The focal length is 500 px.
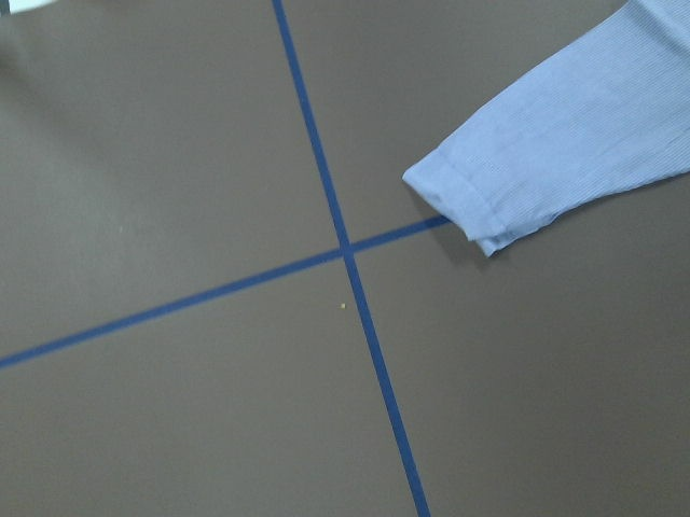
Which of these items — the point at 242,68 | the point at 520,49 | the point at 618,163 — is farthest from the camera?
the point at 242,68

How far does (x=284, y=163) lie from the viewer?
0.51m

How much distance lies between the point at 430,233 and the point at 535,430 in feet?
0.64

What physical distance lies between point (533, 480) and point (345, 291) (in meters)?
0.23

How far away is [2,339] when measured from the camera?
1.693 ft

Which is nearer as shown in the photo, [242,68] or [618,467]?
[618,467]

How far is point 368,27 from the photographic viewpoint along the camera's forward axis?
0.53m

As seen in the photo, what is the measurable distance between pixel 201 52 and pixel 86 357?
346 mm

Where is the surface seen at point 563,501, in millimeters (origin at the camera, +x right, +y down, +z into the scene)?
(179, 198, 412)

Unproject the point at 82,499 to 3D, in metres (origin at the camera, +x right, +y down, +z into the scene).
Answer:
(-0.247, 0.224, 0.469)

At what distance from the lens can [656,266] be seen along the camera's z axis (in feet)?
1.44

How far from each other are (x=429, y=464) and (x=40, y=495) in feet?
1.21

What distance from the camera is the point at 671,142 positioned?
46.0cm

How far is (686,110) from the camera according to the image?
46.4 cm

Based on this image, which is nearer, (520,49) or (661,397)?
(661,397)

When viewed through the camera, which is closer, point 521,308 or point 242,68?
point 521,308

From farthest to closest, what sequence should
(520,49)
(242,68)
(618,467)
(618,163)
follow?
1. (242,68)
2. (520,49)
3. (618,163)
4. (618,467)

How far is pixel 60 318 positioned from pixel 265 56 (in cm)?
34.8

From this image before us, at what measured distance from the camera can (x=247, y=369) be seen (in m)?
0.47

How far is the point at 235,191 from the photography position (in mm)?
514

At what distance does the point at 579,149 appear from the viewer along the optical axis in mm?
469

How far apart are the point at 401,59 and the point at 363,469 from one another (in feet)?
1.31

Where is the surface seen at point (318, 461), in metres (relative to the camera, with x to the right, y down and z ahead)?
(-0.024, 0.178, 0.446)
